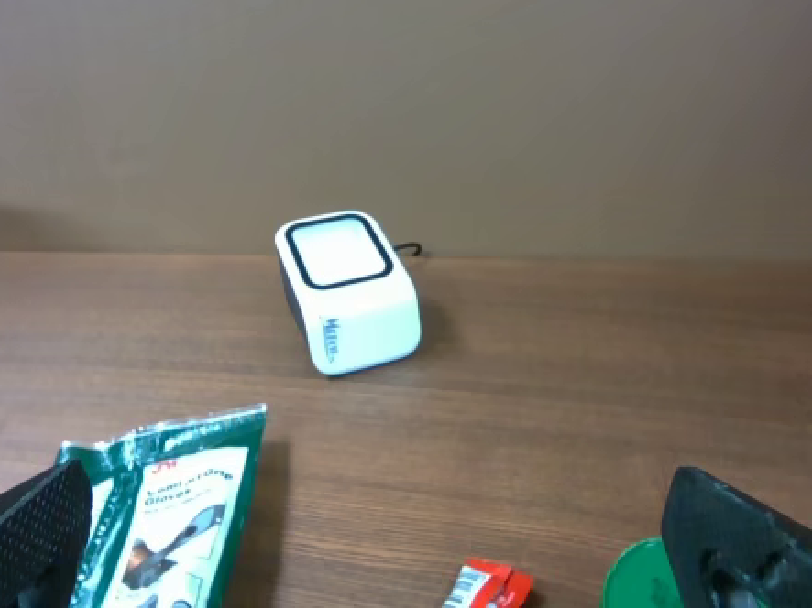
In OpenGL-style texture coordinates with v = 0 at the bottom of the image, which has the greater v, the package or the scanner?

the scanner

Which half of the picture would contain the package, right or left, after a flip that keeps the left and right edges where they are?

left

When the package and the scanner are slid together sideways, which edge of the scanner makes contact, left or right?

left

